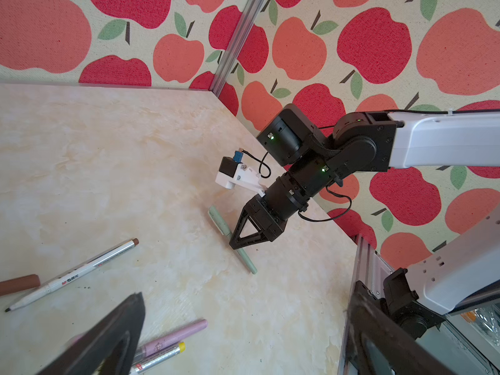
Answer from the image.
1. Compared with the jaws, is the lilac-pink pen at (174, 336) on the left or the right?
In this image, the lilac-pink pen at (174, 336) sits on the gripper's left.
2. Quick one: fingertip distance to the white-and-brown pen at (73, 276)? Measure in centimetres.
The separation between the fingertips and the white-and-brown pen at (73, 276) measures 24.9 centimetres.
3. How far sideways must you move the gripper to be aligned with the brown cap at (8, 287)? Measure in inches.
For the fingers to line up with the brown cap at (8, 287), the hand should shift 9.2 inches left.
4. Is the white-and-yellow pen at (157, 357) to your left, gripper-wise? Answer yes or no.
Yes
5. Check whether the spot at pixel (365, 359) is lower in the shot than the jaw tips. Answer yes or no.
Yes.
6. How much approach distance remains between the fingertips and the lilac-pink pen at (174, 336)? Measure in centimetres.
Projected onto the approach axis, the distance from the fingertips to the lilac-pink pen at (174, 336) comes to 9.0 centimetres.
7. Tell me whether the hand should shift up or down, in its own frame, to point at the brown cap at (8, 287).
To aim directly at the brown cap at (8, 287), the end effector must shift, in its own frame, down.
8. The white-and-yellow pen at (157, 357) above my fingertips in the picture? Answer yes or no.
No.
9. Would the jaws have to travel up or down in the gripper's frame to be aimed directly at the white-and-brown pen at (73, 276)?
For pointing at the white-and-brown pen at (73, 276), the required vertical shift in the gripper frame is down.
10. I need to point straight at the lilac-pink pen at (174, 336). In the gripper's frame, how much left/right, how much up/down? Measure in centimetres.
The alignment correction needed for the lilac-pink pen at (174, 336) in the tool frame is 8.4 centimetres left and 18.2 centimetres down.
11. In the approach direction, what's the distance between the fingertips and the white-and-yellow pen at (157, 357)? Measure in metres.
Counting only the direction the gripper points, the white-and-yellow pen at (157, 357) is ahead of the jaw tips by 0.068 metres.
